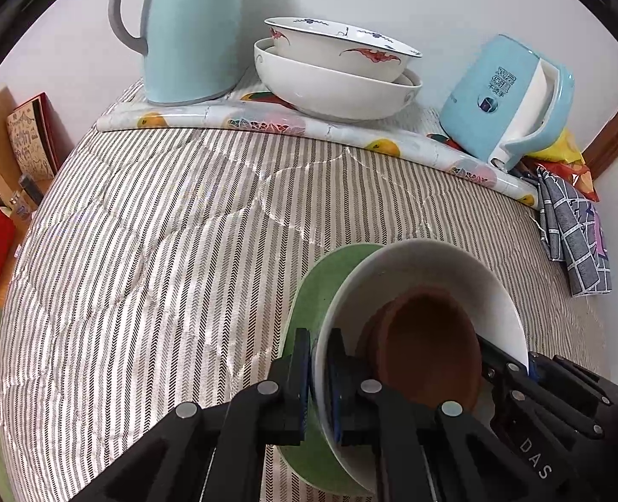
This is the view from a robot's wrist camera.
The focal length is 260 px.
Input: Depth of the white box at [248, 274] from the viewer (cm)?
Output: No white box in view, so I can't say.
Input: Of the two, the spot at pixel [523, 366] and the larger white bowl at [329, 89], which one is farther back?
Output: The larger white bowl at [329, 89]
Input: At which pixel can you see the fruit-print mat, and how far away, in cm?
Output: [278, 123], 23.1 cm
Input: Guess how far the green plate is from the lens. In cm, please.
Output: Approximately 13.3 cm
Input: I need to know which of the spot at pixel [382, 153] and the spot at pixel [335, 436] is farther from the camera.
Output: The spot at pixel [382, 153]
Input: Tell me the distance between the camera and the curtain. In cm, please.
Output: This photo doesn't show any curtain.
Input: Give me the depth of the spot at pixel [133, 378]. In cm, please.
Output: Approximately 12.4 cm
